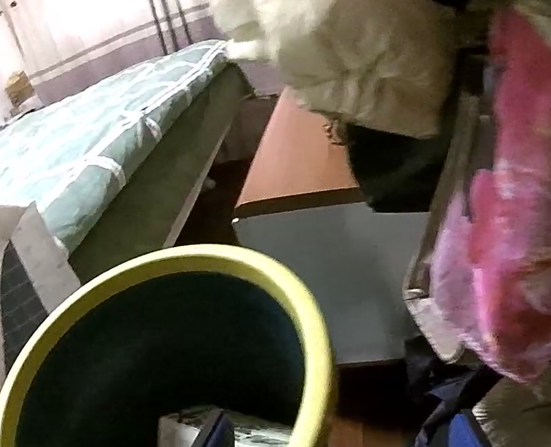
The camera sees the spot at pixel (508, 163) at a depth of 11.3 centimeters.
The camera is separated from the spot at pixel (521, 257) by 11.8 centimeters.
The z-distance from the camera to the spot at pixel (447, 42) is 17.5 centimeters.
The scene depth at the spot at pixel (499, 55) is 13.7 centimeters.
Seen from the camera, the spot at pixel (42, 31) lies at a depth of 278.1 centimeters.
In this image, the depth of the spot at pixel (544, 176) is roughly 10.0 centimeters.
The spot at pixel (527, 267) is at a depth of 11.8 centimeters.
